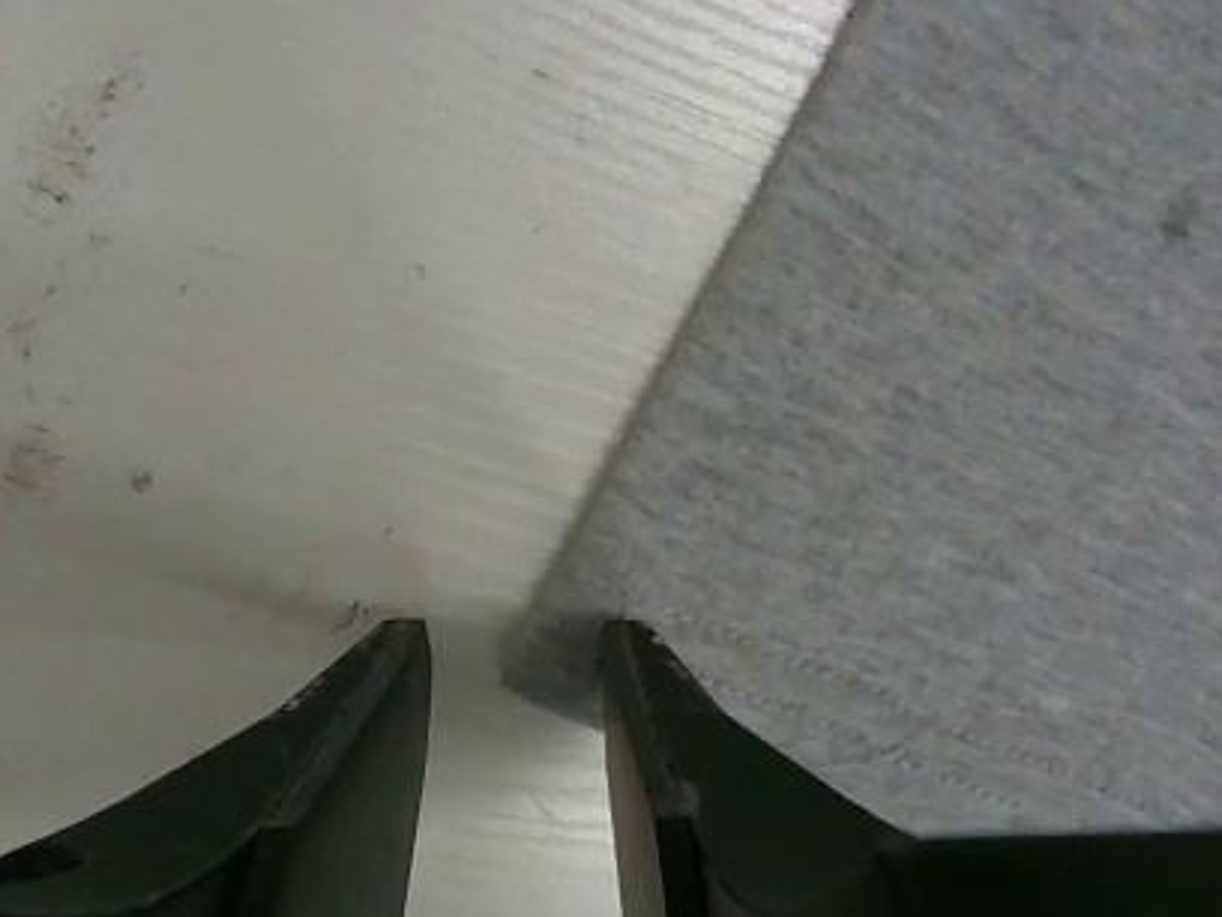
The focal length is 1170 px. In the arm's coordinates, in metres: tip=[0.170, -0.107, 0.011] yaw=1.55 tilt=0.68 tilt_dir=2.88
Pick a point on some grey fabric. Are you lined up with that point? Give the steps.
Grey fabric: at (1070, 471)
Where the gripper would land, going straight down: (499, 625)
Gap right in the image ≈ 0.082 m
Gap up in the image ≈ 0.019 m
Image right, in the arm's axes = (cos(yaw), sin(yaw)) = (cos(1.55), sin(1.55)) = (0.021, 1.000)
Image up, in the arm's axes = (-sin(yaw), cos(yaw)) = (-1.000, 0.021)
Move = gap right · image right + gap up · image up = 0.082 · (0.021, 1.000) + 0.019 · (-1.000, 0.021) = (-0.017, 0.082) m
New position = tip + move = (0.170, -0.107) + (-0.017, 0.082) = (0.153, -0.025) m
Length of the move = √((-0.017)² + 0.082²) = 0.084 m
Lined up (within 0.02 m)? 0.084 ≥ 0.02, so no
